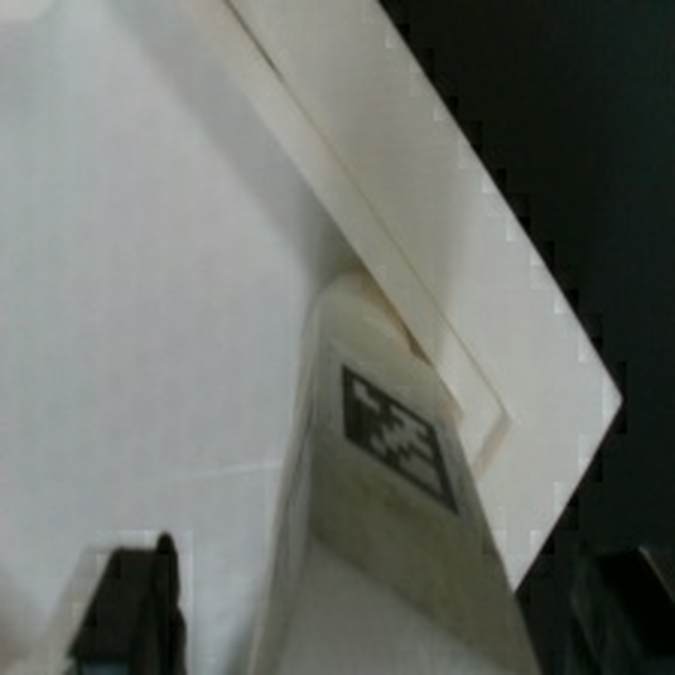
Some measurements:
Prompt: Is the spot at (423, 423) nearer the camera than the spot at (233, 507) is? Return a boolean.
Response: True

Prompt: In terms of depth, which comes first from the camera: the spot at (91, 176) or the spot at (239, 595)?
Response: The spot at (91, 176)

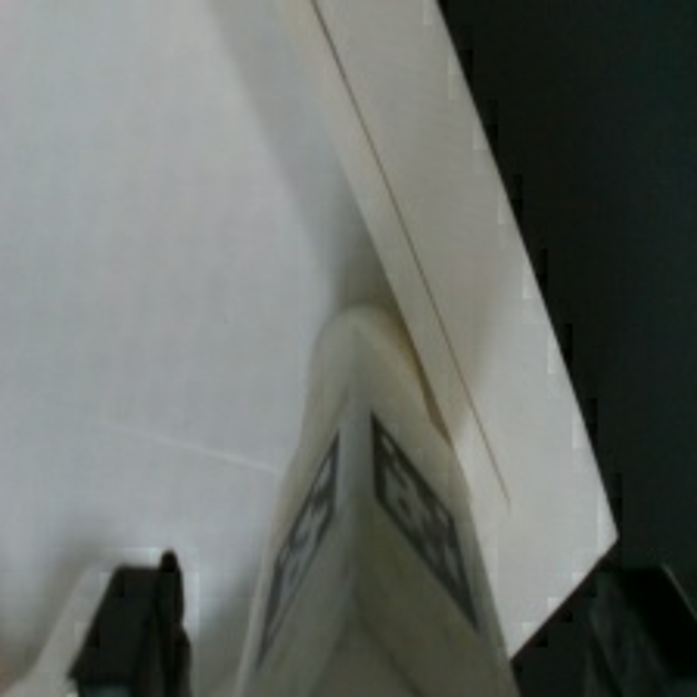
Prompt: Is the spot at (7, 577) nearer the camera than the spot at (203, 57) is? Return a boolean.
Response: False

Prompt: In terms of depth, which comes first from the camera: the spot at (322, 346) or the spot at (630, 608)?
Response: The spot at (630, 608)

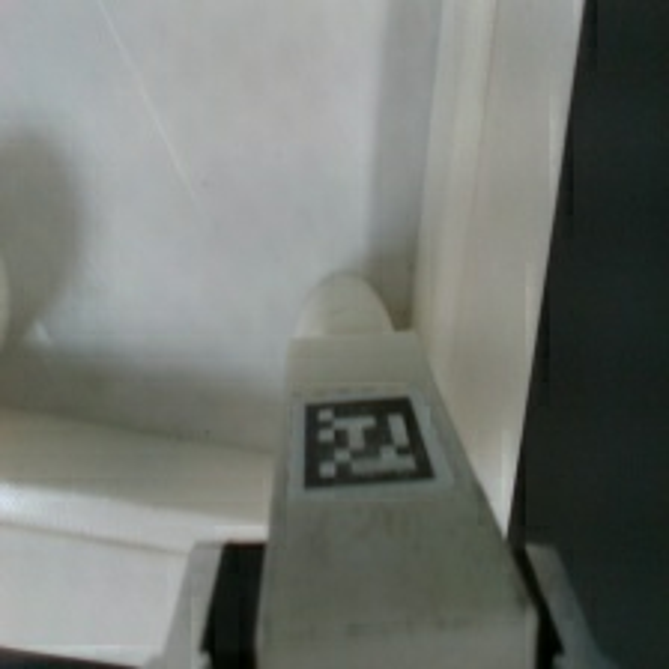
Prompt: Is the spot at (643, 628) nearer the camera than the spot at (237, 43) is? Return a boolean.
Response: False

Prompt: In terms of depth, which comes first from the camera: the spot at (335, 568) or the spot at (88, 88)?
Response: The spot at (335, 568)

